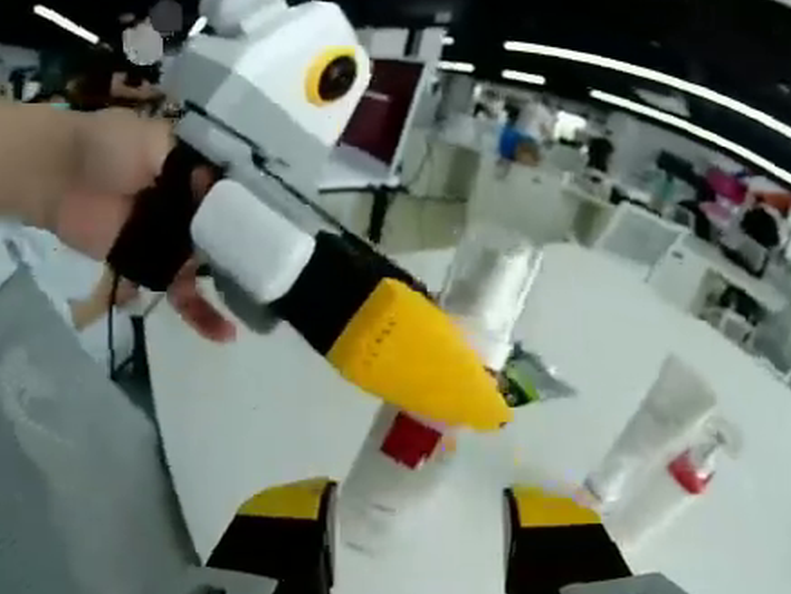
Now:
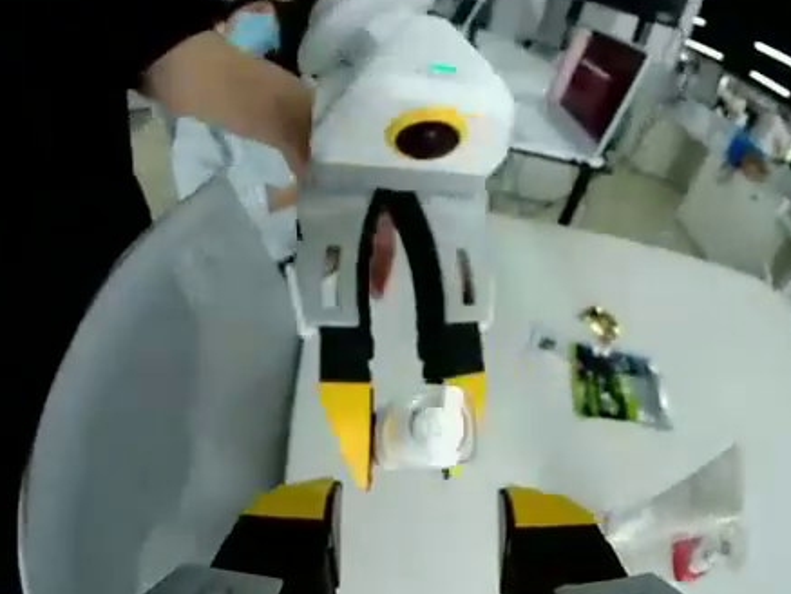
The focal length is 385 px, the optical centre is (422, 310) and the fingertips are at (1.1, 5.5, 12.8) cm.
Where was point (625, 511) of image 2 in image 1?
[603, 472]
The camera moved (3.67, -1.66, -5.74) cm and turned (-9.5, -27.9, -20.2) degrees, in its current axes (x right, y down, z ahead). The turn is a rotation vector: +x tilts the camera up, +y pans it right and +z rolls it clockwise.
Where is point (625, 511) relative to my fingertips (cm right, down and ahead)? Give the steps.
Same point in image 1: (603, 472)
Lens distortion: too large to triangulate
Estimated depth ≈ 24.3 cm
Right of the camera ≈ 16.0 cm
Down from the camera ≈ 15.9 cm
From the fingertips = (right, down, depth) - fingertips = (16.0, 15.9, 24.3) - (1.1, 5.5, 12.8) = (14.9, 10.4, 11.5) cm
Between the fingers? no
